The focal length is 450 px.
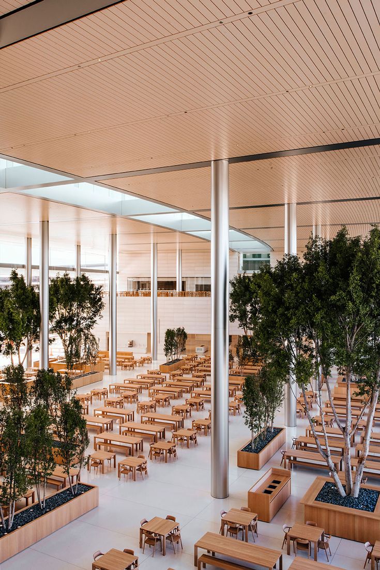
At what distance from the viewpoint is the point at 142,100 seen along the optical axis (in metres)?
6.55

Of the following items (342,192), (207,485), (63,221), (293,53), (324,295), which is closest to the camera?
(293,53)

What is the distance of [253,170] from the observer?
34.5ft

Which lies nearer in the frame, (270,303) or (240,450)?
(270,303)

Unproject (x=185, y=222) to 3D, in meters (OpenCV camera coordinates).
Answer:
(-0.22, -3.02, 21.55)

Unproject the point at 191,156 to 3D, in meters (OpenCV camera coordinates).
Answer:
(0.02, -2.68, 9.41)

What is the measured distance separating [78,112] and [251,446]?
8316 millimetres

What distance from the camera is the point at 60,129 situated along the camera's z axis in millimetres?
7805

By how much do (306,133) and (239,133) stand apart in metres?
1.20

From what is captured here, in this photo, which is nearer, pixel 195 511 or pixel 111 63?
pixel 111 63

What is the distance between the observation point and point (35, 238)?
2438 centimetres

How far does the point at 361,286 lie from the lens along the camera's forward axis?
7242 millimetres

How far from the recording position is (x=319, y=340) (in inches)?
344

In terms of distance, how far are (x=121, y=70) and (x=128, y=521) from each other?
715 centimetres

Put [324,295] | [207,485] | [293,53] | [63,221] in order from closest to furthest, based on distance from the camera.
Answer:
[293,53], [324,295], [207,485], [63,221]

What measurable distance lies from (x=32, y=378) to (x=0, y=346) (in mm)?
3432

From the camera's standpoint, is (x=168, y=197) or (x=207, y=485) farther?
(x=168, y=197)

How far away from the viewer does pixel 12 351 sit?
16.1 m

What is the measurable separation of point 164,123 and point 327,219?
11776 millimetres

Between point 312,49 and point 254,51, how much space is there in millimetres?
648

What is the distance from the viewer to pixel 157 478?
9.87m

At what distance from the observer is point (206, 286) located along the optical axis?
34781 millimetres

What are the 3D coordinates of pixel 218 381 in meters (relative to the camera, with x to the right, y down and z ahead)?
(0.56, 1.87, 8.67)
